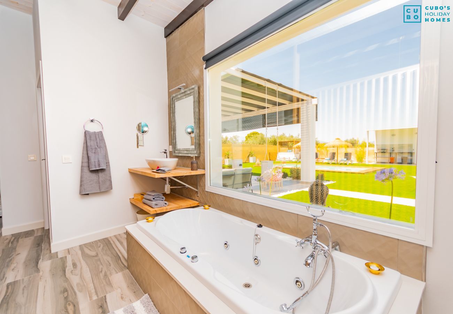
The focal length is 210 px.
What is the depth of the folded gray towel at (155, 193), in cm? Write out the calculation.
Edge pixels: (145, 193), (162, 194)
True span ~ 22.1 cm
Span in the image = sqrt((162 - 145)**2 + (194 - 193)**2) = 17 px
Distance from the camera = focal length * true span / span in the image = 210 * 22.1 / 17 = 273.0 cm
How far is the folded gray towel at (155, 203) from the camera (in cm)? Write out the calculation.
Edge pixels: (142, 202), (167, 204)
True span ~ 31.0 cm
Span in the image = sqrt((167 - 142)**2 + (204 - 202)**2) = 25 px
Distance from the camera = focal length * true span / span in the image = 210 * 31.0 / 25 = 260.4 cm
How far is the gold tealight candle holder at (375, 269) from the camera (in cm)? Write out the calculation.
Edge pixels: (364, 264), (384, 270)
True span ~ 11.8 cm
Span in the image = sqrt((384 - 364)**2 + (270 - 264)**2) = 21 px
Distance from the camera = focal length * true span / span in the image = 210 * 11.8 / 21 = 118.0 cm
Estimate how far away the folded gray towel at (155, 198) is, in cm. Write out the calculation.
Edge pixels: (143, 197), (164, 198)
True span ~ 26.7 cm
Span in the image = sqrt((164 - 143)**2 + (198 - 197)**2) = 21 px
Distance from the camera = focal length * true span / span in the image = 210 * 26.7 / 21 = 267.0 cm
